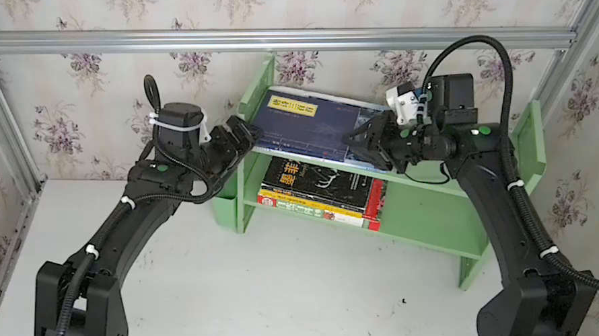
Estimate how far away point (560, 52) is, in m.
1.011
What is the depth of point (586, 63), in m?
0.993
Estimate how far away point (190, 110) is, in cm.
74.6
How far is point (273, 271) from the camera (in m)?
1.072
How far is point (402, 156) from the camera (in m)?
0.789
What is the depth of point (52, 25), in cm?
101.6
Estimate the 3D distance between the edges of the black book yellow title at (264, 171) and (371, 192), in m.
0.217
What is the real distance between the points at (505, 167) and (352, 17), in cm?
52.3
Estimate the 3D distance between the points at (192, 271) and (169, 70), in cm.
44.5
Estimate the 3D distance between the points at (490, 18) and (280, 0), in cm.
42.5
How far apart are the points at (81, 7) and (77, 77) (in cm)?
15.8
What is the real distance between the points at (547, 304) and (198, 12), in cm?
81.4
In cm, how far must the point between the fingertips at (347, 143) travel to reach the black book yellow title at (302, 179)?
14.2
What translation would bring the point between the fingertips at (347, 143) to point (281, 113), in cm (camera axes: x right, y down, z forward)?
-11.5, -6.8, 5.9
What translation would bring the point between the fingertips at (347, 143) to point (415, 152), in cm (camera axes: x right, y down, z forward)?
8.5, 3.5, -11.4
